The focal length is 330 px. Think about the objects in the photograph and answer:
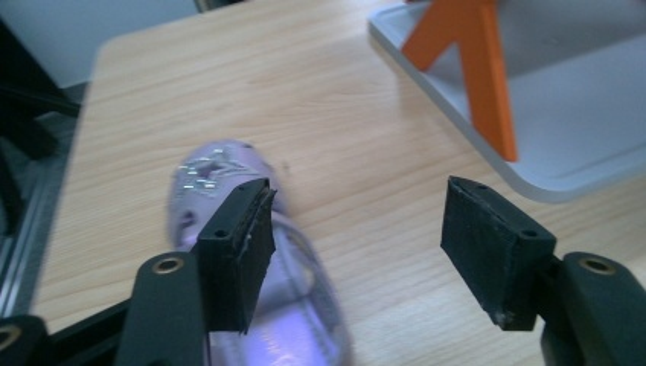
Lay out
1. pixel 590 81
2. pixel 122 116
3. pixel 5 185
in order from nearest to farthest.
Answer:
pixel 590 81 → pixel 122 116 → pixel 5 185

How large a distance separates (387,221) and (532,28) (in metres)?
0.237

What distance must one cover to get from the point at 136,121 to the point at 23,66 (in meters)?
1.096

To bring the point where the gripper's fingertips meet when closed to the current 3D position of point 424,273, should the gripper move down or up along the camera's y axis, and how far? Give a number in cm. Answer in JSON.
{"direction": "down", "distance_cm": 4.2}

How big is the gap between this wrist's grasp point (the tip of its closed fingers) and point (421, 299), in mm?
89

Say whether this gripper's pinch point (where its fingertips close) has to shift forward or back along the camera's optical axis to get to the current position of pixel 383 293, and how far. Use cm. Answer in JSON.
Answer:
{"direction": "forward", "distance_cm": 6.3}

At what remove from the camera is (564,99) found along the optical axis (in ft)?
0.769

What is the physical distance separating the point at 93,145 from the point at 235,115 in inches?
4.94

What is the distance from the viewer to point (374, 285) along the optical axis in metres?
0.179

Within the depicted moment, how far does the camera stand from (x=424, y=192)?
0.691ft

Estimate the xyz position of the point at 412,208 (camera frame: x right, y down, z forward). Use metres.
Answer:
(0.055, 0.015, 0.205)

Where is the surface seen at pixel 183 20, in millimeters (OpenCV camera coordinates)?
(-175, -204, 412)

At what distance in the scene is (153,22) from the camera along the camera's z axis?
3.940ft

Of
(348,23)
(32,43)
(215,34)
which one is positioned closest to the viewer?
(348,23)

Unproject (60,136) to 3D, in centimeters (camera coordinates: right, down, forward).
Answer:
(-97.8, -17.4, 121.9)

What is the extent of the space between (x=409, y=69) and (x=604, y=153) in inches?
5.91

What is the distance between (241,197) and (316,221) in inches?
4.87

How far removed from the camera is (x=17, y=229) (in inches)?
38.65

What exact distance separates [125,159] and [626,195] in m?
0.347

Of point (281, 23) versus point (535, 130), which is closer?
point (535, 130)

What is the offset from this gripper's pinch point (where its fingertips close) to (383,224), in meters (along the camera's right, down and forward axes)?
(0.027, 0.018, 0.088)

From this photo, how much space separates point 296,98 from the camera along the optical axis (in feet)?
0.940

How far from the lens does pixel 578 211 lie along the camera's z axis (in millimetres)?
190

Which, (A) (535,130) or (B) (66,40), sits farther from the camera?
(B) (66,40)

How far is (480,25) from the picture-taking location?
183mm

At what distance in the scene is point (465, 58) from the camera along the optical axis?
0.205m

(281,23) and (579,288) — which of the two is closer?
(579,288)
